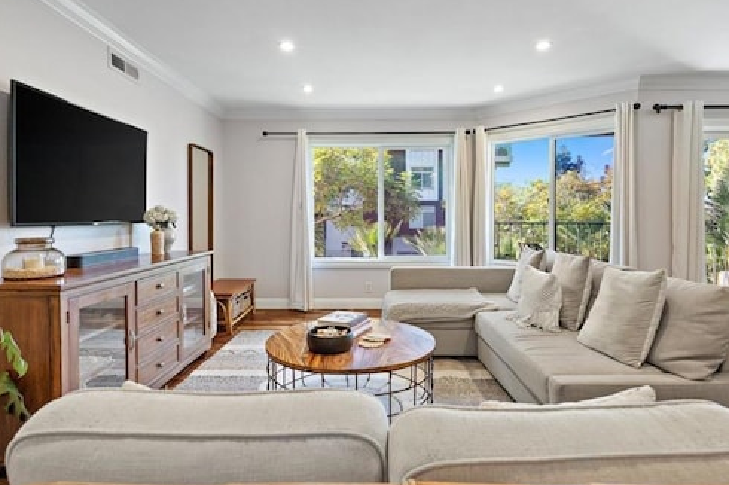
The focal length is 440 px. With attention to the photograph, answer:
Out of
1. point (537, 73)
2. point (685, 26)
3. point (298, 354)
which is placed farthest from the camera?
point (537, 73)

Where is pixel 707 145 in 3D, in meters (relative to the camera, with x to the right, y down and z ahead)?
(3.40, -0.97, 4.30)

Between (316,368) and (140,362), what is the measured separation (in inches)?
48.6

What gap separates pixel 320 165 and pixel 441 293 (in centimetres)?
253

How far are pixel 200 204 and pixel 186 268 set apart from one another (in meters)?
1.66

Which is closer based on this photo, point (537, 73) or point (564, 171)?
point (537, 73)

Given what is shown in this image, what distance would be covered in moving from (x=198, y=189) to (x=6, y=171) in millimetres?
2457

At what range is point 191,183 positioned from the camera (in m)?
4.48

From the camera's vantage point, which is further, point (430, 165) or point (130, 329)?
point (430, 165)

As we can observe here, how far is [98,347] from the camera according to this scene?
232 cm

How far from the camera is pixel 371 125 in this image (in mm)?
5377

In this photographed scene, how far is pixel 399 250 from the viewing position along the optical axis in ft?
18.4

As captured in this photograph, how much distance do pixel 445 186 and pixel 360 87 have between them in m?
1.78

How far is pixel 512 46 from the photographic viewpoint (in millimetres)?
3344

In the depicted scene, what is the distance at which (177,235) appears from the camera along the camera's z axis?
14.1ft

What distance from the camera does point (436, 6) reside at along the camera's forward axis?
2661 millimetres

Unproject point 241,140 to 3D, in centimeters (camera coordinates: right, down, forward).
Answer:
(-154, -128, 539)

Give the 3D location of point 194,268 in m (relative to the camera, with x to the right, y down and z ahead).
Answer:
(-1.35, 0.20, 3.44)

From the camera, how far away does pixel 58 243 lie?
266cm

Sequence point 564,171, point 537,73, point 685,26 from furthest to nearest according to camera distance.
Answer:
point 564,171
point 537,73
point 685,26

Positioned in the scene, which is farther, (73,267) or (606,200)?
(606,200)

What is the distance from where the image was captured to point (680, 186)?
4.05 m

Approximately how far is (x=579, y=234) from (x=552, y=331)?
2258 mm
